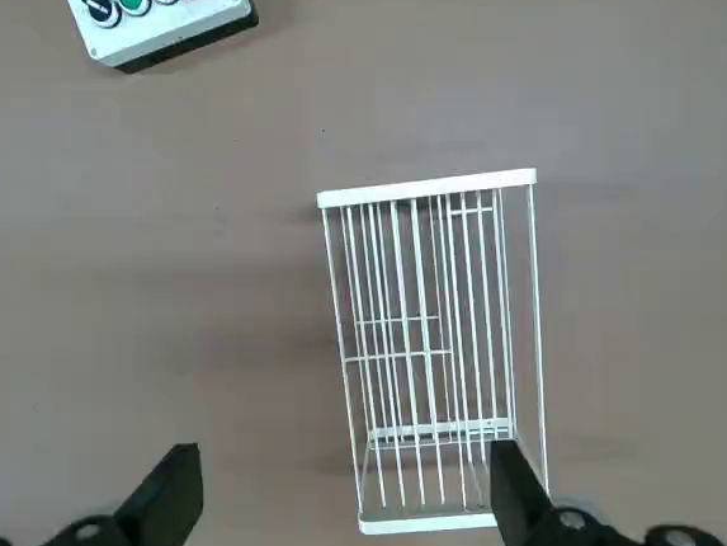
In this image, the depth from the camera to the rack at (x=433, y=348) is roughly 23.4 inches.
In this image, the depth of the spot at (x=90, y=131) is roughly 23.0 inches.
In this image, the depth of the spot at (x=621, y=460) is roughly 23.6 inches.
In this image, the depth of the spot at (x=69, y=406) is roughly 25.2 inches.
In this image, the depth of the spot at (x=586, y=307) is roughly 22.5 inches.
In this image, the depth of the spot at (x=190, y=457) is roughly 5.4 inches.
